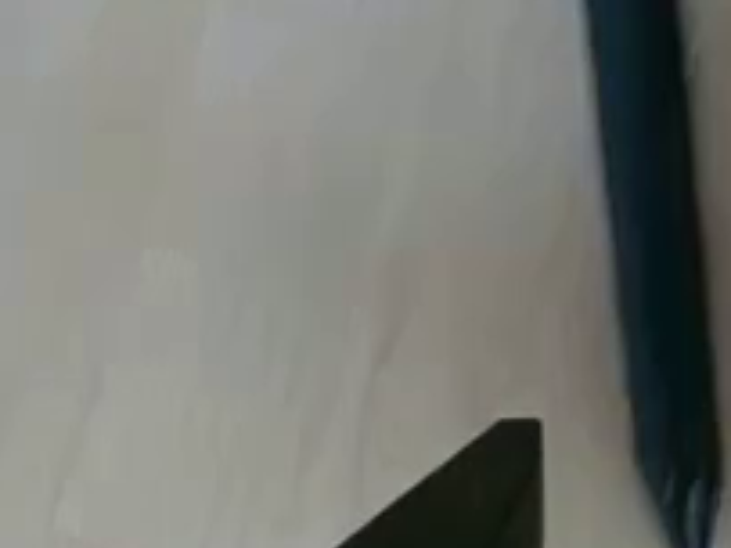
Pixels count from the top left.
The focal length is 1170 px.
Is the black pen at [628, 45] nearer than 0.3 m to the camera or not? Return a boolean. -> True
Is pixel [415, 362] nearer than 0.2 m to the camera or not? Return a boolean. -> True
Is pixel [37, 438] nearer than 0.3 m to the camera or not? Return a boolean. -> True
Is pixel [487, 380] nearer than 0.2 m to the camera or not? Return a boolean. -> True
